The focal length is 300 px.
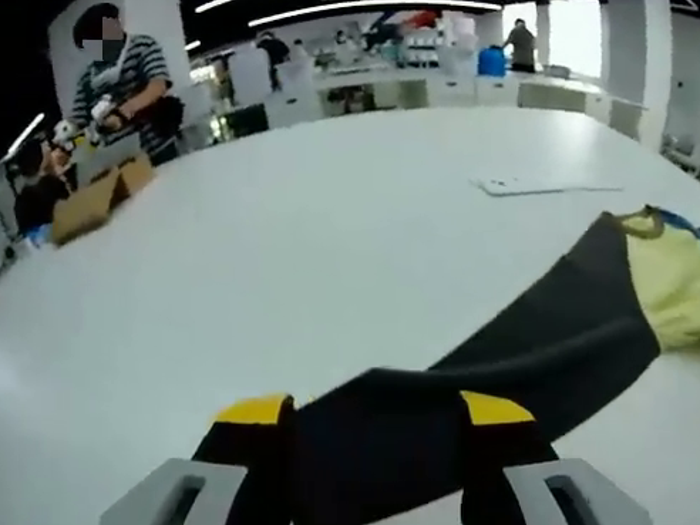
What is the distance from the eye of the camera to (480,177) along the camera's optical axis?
420 millimetres

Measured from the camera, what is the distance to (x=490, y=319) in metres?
0.223

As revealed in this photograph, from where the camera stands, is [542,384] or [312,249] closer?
[542,384]

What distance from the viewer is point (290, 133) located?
0.785m

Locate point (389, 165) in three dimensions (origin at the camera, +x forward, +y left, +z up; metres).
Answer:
(0.491, -0.064, 0.164)

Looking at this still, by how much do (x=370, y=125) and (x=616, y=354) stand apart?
0.725m

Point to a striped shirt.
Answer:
(127,83)

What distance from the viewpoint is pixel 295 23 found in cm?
441.5

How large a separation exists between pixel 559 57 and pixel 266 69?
4911mm

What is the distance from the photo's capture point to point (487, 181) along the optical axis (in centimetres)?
40.8

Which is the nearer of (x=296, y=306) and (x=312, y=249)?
(x=296, y=306)

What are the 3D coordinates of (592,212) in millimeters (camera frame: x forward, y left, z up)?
(315, -333, 73)

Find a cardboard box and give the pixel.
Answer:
(97, 197)

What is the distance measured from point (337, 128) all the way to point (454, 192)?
472 millimetres

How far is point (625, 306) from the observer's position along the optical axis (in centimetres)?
19.3

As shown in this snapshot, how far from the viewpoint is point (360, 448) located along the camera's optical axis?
16.0cm

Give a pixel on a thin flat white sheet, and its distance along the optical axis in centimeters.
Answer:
(545, 187), 37.6 centimeters

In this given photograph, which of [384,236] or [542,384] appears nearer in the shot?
[542,384]

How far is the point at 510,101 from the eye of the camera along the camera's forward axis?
6.241 ft

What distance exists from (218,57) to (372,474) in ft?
20.486

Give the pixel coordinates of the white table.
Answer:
(333, 249)
